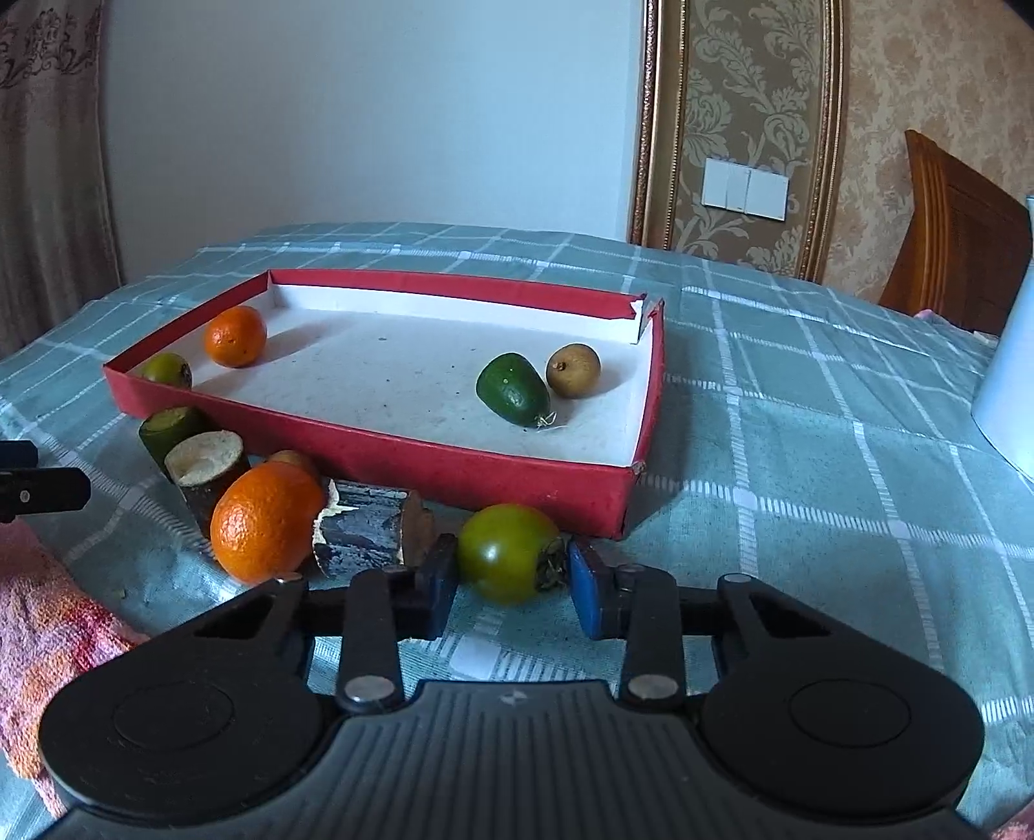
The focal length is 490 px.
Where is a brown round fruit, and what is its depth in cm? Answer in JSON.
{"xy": [572, 369], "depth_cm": 25.0}
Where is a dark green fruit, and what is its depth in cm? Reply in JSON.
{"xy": [513, 388], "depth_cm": 22.9}
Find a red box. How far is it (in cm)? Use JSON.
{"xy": [464, 471], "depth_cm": 17.5}
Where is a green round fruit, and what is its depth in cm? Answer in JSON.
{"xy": [510, 551], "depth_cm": 13.7}
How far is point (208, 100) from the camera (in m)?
0.707
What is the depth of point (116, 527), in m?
0.164
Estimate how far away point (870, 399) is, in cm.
29.0
